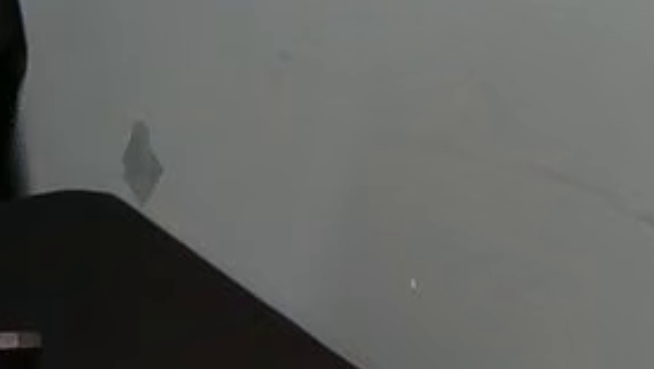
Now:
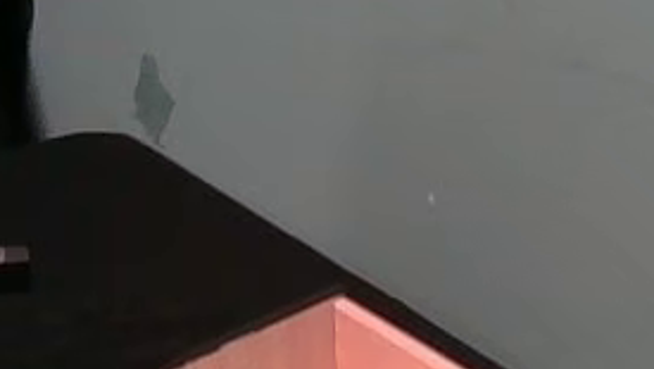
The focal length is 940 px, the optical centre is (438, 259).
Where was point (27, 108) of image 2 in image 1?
[12, 161]
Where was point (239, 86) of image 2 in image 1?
[230, 162]
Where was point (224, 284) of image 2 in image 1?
[206, 355]
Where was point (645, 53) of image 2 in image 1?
[625, 175]
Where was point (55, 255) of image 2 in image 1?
[40, 317]
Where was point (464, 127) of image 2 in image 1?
[450, 223]
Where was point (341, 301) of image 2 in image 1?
out of view
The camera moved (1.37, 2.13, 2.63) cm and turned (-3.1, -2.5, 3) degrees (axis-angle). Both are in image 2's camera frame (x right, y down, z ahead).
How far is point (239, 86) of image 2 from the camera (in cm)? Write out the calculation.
Same point in image 1: (230, 162)
Lens distortion: small
Corrected for the turn = (230, 162) rotated by (3.1, 2.5, -3) degrees = (265, 121)
Shift in y = 121 - 86 = 35 px
Pixels from centre = 121 - 259 = -138 px
Depth = (focal length · move down - pixels from centre · move ahead) / shift = (940 · 2.13 - (-138) · 2.63) / 35 = (2002.2 - (-362.94)) / 35 = 2365.14 / 35 = 67.6 cm
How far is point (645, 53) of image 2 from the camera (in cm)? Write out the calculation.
Same point in image 1: (625, 175)
Lens distortion: small
Corrected for the turn = (625, 175) rotated by (3.1, 2.5, -3) degrees = (663, 111)
Shift in y = 111 - 53 = 58 px
Pixels from centre = 111 - 259 = -148 px
Depth = (focal length · move down - pixels from centre · move ahead) / shift = (940 · 2.13 - (-148) · 2.63) / 58 = (2002.2 - (-389.24)) / 58 = 2391.44 / 58 = 41.2 cm
